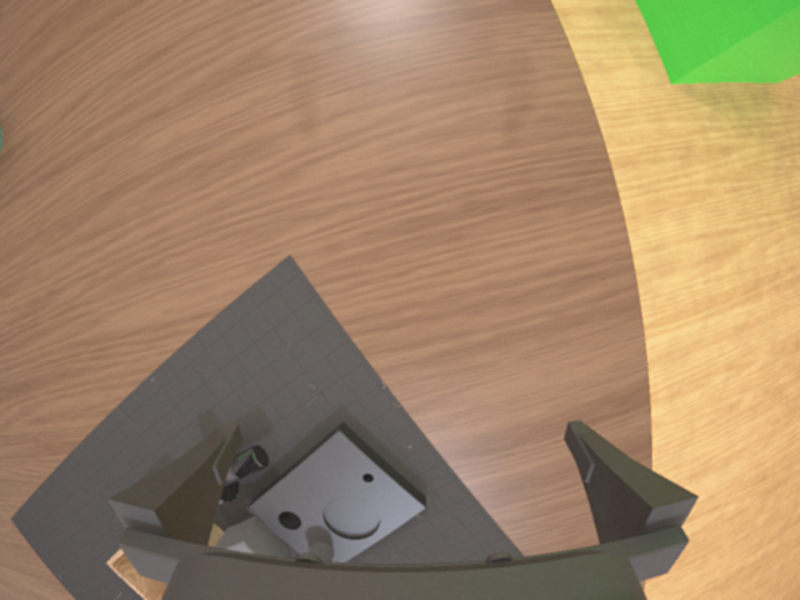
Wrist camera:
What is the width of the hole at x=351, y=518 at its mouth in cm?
around 3.8 cm
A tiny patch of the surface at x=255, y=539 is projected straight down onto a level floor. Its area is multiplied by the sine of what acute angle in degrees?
around 0 degrees
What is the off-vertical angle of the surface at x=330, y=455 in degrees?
around 90 degrees
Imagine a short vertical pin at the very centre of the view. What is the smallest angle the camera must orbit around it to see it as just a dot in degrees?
around 7 degrees
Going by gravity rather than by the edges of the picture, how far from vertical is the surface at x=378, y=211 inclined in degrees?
around 90 degrees
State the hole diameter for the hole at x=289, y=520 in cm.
around 1.7 cm
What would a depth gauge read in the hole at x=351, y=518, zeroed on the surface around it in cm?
around 0.3 cm
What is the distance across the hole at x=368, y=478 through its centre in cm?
around 0.7 cm
